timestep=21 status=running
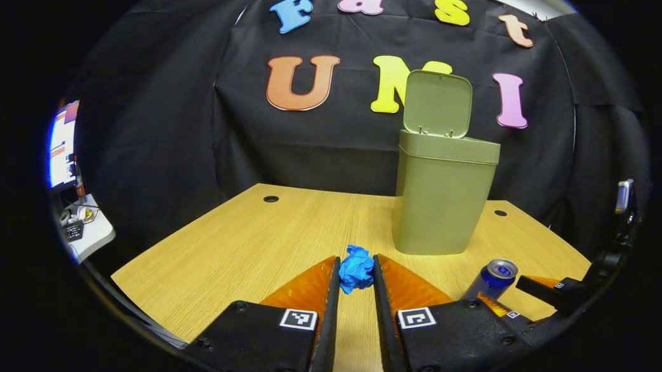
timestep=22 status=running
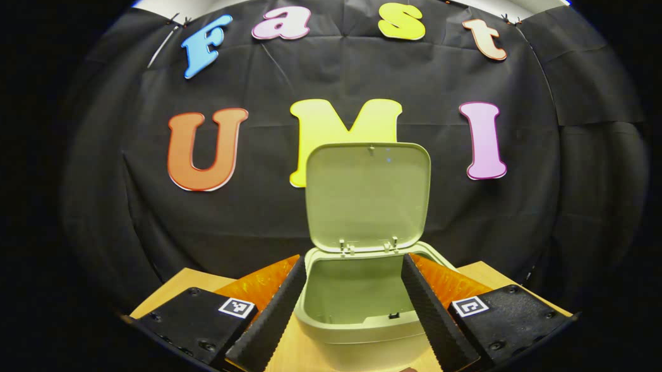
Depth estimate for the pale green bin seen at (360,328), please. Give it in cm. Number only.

14.2

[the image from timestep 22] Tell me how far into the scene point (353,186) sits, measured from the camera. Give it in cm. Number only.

26.1

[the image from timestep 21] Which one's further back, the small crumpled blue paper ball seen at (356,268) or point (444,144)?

point (444,144)

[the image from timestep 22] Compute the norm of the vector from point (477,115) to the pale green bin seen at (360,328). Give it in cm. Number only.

73.6

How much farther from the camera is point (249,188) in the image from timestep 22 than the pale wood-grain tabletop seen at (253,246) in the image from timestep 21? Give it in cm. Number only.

14.9

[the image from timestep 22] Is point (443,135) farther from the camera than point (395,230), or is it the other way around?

point (443,135)

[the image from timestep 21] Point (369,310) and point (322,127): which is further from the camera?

point (322,127)

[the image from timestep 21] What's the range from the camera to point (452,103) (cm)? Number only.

38.2

